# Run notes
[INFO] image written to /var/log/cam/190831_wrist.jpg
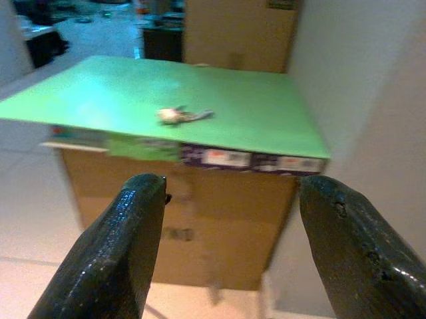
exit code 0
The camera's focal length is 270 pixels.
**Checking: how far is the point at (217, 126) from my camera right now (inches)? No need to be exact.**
20 in

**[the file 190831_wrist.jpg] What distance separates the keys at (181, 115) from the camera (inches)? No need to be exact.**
20 in

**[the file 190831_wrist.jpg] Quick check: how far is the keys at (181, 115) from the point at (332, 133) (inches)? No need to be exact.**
11 in

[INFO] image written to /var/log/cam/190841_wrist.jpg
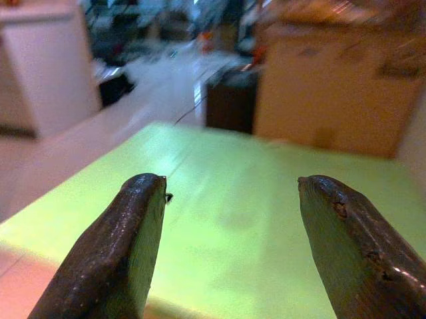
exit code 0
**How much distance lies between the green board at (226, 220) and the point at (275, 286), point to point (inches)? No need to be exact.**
5 in

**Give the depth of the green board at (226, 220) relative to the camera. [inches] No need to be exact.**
16 in

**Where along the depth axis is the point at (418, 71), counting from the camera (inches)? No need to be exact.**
20 in

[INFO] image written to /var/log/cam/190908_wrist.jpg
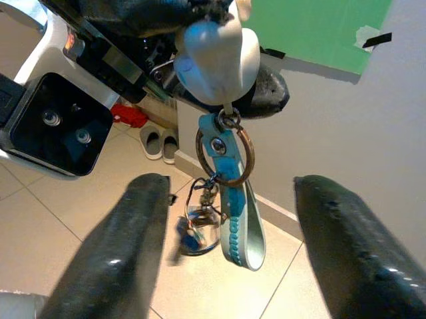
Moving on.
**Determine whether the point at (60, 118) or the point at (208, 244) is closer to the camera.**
the point at (60, 118)

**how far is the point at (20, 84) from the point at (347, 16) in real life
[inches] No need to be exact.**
25 in

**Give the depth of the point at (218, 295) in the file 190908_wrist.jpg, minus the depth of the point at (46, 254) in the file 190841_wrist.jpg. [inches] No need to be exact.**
20 in

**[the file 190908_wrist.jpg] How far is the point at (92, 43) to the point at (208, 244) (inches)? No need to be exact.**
32 in

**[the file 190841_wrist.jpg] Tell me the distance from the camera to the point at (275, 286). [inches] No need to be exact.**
12 in

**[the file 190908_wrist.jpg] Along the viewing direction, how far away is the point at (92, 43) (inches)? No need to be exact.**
5 in

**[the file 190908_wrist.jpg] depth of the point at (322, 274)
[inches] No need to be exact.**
3 in

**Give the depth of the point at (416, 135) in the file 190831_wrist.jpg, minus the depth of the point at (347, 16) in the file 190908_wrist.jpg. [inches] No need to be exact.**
-8 in

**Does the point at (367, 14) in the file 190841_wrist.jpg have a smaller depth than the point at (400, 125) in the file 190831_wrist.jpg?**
no

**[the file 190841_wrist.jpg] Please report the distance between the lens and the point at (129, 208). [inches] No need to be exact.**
3 in

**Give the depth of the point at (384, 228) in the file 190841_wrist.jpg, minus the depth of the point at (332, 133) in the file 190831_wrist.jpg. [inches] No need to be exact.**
-16 in

